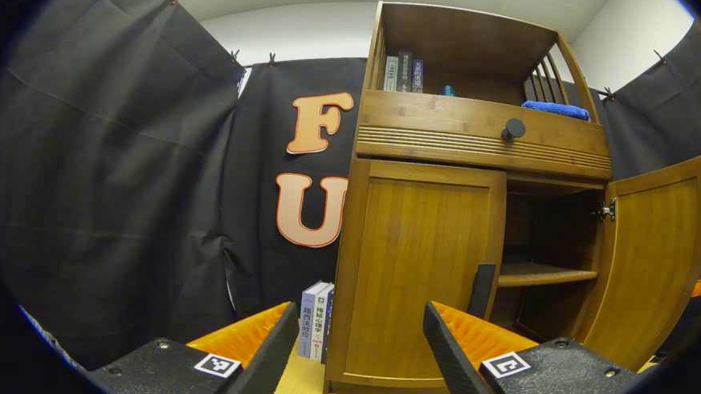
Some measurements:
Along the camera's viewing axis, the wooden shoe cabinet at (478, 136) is 41.1 centimeters out.
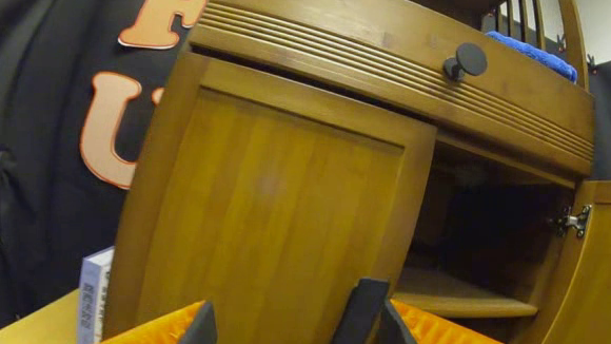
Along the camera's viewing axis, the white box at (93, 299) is 47.7 centimeters out.
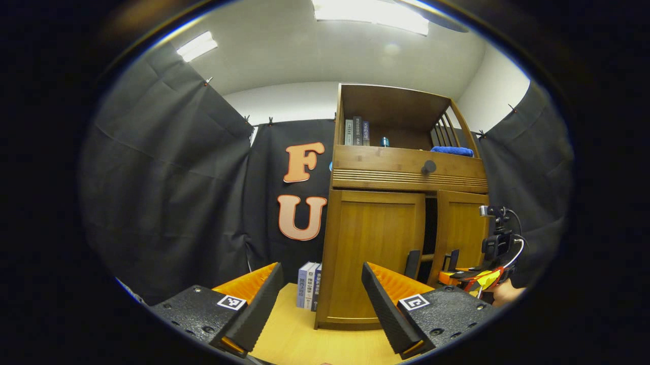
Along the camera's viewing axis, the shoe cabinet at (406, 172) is 42.9 centimeters out.
